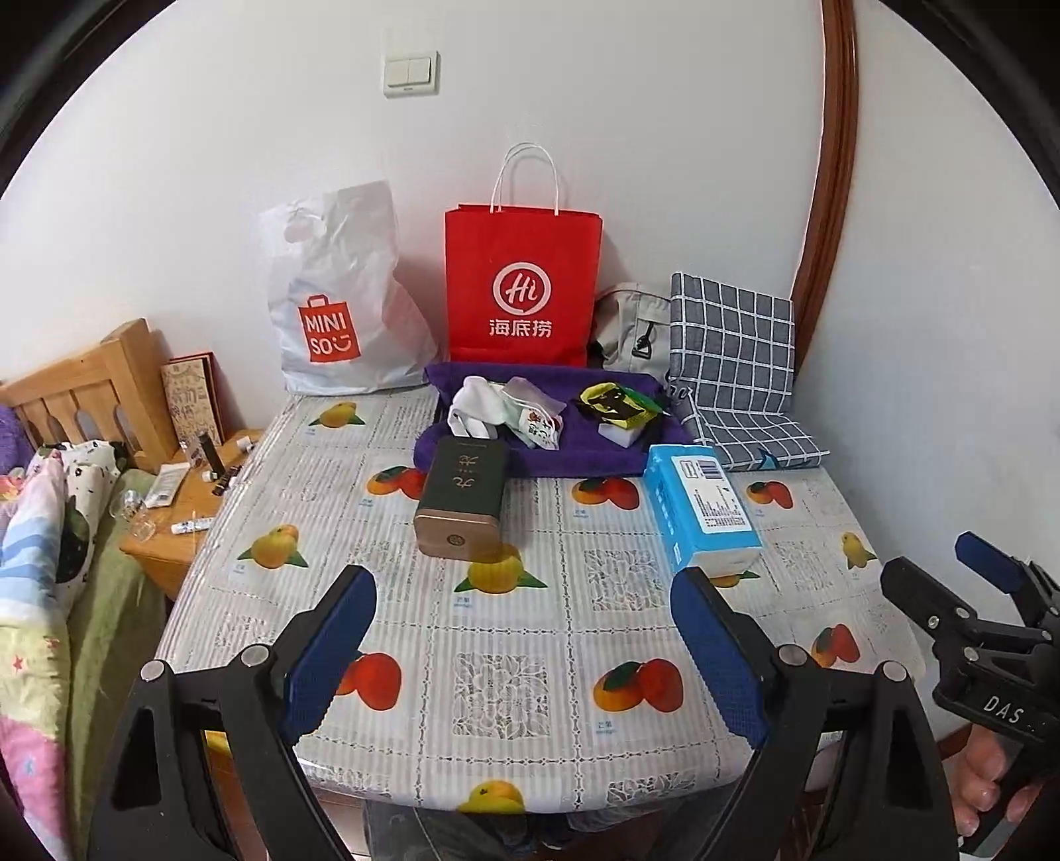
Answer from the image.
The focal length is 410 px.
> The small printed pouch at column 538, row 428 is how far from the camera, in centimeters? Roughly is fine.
52 cm.
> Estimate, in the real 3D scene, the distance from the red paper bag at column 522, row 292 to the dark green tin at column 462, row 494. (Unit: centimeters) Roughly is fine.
I'd say 34 cm.
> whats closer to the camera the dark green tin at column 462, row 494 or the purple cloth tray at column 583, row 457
The dark green tin is closest.
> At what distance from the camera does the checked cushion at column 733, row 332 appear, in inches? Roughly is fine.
About 23 in from the camera.
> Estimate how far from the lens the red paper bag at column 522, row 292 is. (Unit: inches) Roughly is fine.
It's 22 in away.
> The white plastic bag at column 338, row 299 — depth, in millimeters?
About 465 mm from the camera.
